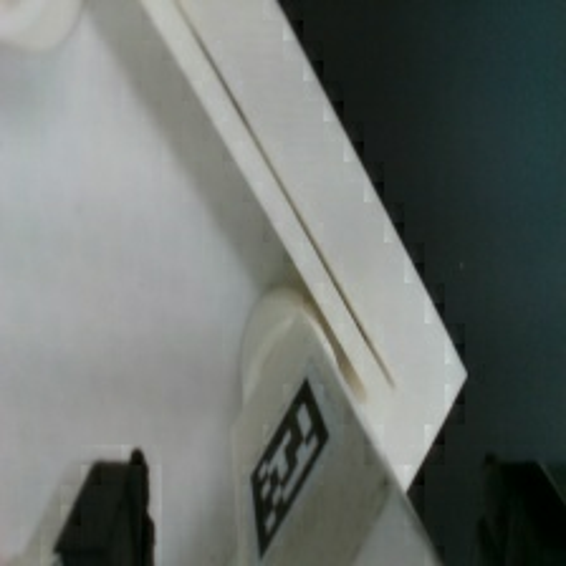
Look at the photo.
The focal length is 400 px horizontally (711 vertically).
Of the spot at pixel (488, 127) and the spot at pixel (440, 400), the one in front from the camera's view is the spot at pixel (440, 400).
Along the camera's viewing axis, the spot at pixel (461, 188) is 0.168 m out.
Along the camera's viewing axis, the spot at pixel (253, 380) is 0.133 m out.
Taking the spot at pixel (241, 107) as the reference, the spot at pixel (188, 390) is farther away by 0.035 m.
